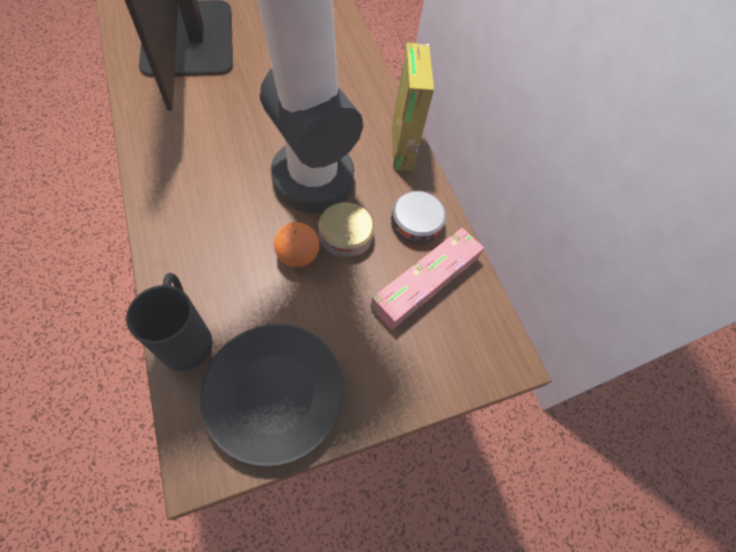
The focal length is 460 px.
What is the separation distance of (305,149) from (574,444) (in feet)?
3.623

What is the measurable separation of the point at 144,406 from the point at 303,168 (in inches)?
34.02

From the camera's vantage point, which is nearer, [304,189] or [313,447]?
[313,447]

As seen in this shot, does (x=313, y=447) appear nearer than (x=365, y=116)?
Yes

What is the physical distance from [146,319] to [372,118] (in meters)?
0.528

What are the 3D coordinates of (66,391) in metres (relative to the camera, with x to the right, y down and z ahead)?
(-0.789, 0.302, 1.192)

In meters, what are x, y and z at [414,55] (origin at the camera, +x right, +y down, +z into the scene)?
(0.068, -0.327, 0.674)

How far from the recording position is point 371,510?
1.126 meters

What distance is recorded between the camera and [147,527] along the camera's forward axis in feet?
3.510

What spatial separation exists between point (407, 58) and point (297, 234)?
0.308 meters

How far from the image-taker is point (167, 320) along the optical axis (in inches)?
23.99

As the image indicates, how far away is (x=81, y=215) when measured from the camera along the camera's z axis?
1435mm

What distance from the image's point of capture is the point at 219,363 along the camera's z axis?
0.594 meters

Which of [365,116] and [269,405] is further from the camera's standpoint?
[365,116]

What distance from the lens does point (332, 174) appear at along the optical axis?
0.718m

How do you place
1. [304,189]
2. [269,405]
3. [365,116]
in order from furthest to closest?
1. [365,116]
2. [304,189]
3. [269,405]

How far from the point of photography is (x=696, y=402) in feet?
4.358

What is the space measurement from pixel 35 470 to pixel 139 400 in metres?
0.268

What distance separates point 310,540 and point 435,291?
0.772 metres

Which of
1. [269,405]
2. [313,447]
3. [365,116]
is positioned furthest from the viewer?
[365,116]

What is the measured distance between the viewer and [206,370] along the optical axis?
584 millimetres

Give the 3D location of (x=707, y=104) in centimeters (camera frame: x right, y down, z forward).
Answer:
(47.5, -23.9, 63.8)

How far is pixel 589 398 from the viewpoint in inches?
51.44
